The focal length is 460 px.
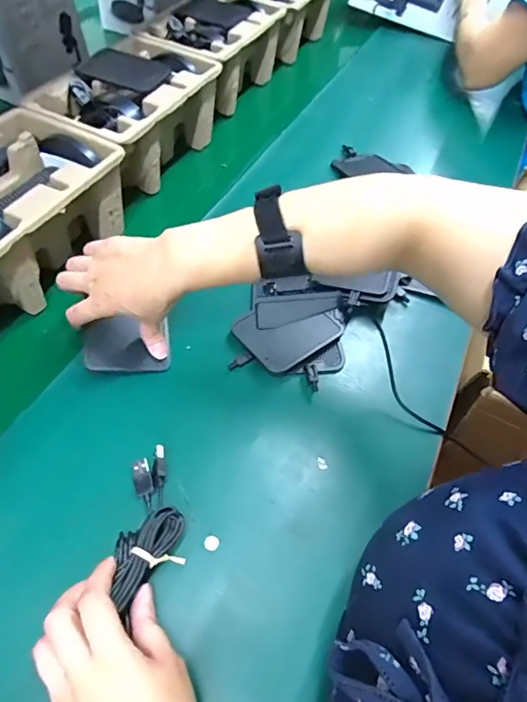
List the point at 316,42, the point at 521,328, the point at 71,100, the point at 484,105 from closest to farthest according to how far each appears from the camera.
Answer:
the point at 521,328
the point at 71,100
the point at 484,105
the point at 316,42

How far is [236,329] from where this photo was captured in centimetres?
46.8

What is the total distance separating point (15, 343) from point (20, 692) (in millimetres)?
300

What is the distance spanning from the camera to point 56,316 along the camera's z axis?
477 millimetres

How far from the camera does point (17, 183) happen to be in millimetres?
486

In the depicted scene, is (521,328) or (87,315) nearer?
(521,328)

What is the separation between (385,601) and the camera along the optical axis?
8.67 inches

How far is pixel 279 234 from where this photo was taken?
1.105 feet

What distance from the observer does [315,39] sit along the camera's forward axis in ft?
3.104

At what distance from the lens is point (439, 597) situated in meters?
0.202

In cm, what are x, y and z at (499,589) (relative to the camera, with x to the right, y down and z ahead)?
(9.6, 9.7, 18.6)

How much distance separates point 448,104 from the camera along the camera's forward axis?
2.798 feet

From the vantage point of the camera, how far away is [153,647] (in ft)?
0.949

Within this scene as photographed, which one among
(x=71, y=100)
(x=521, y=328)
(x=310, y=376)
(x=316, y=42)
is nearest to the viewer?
(x=521, y=328)

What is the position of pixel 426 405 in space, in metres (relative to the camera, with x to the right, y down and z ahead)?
(0.157, 0.053, 0.442)

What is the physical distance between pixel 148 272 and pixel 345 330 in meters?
0.223

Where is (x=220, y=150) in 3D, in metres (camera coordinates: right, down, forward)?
(-0.068, -0.319, 0.727)

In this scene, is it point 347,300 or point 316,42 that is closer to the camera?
point 347,300

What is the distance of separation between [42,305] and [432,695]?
1.516ft

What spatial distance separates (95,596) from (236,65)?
69.5 cm

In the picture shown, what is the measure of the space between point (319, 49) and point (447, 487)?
101.5 centimetres

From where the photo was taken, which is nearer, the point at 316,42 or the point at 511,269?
the point at 511,269

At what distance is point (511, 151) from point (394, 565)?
83.7 centimetres
